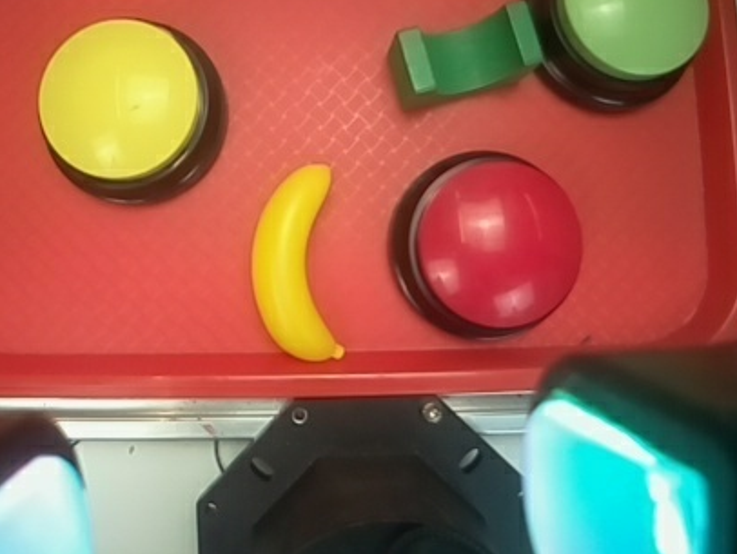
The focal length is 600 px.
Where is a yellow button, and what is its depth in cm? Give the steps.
Location: (120, 82)
Edge pixels: (40, 100), (200, 100)
Apparent size = 200 - 40 = 160 px
True size ≈ 6.9 cm
Depth = focal length * true size / apparent size = 600 * 6.9 / 160 = 25.9 cm
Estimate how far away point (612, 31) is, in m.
0.260
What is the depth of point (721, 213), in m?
0.281
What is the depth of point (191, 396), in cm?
26.8
